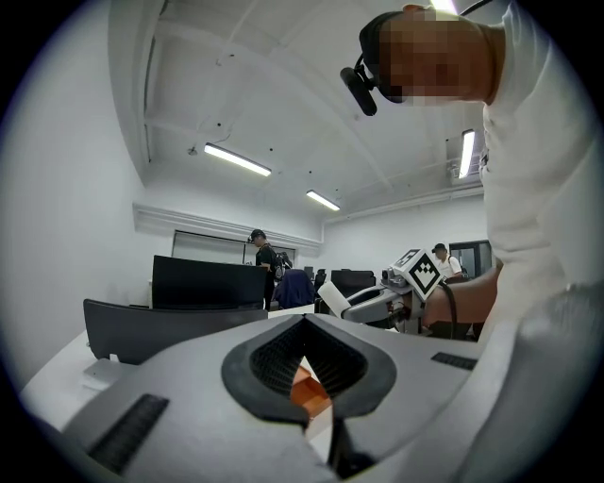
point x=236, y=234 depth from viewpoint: 11.1 ft
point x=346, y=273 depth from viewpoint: 3.0 ft
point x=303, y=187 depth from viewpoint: 12.9 ft
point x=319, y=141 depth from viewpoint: 8.0 ft
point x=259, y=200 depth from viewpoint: 12.8 ft
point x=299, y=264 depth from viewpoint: 16.0 ft
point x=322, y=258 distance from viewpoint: 16.6 ft
